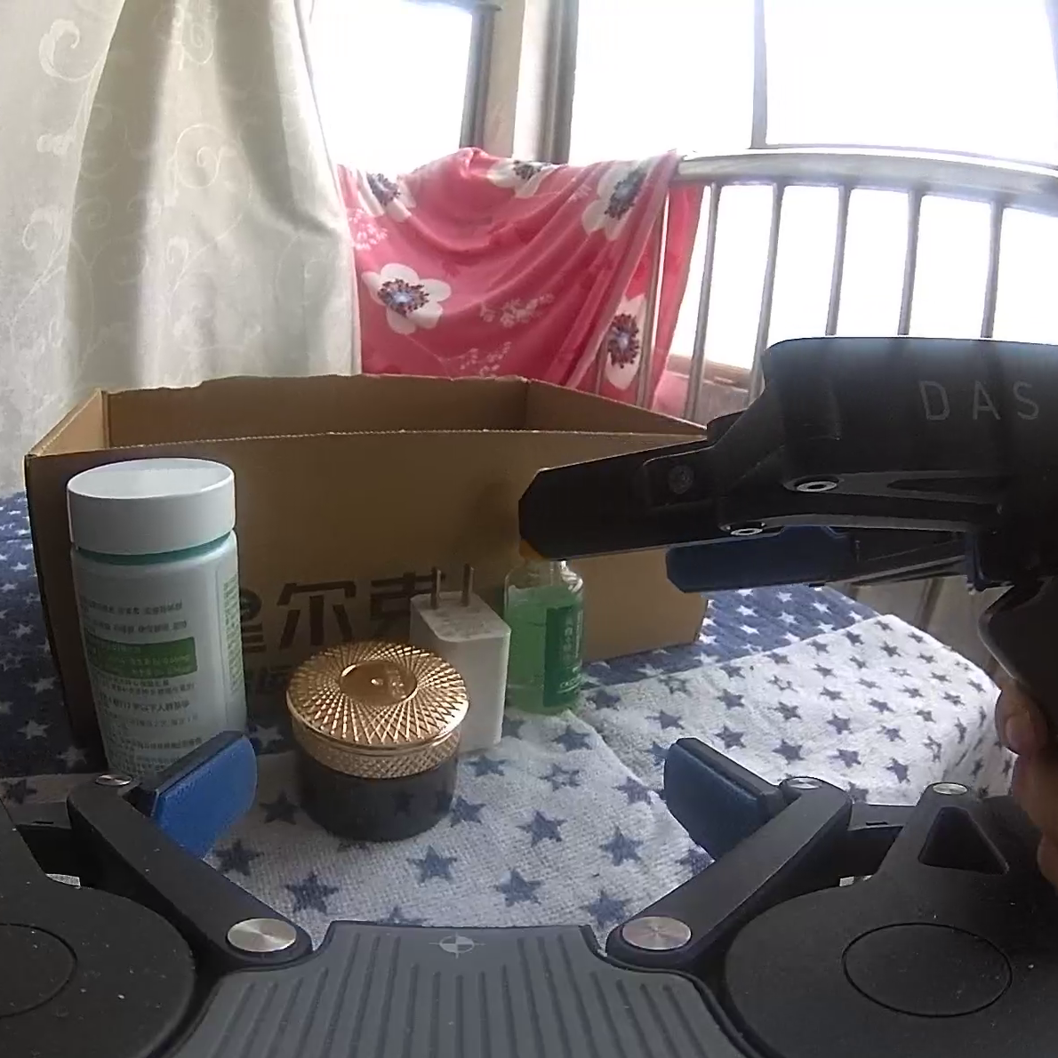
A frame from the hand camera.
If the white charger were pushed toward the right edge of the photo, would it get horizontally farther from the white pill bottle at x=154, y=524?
yes
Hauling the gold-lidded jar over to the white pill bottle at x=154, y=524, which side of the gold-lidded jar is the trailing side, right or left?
right
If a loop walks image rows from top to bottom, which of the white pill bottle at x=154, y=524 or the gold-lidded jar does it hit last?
the gold-lidded jar
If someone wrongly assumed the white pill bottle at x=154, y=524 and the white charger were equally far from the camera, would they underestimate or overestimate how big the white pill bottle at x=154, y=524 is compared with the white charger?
overestimate
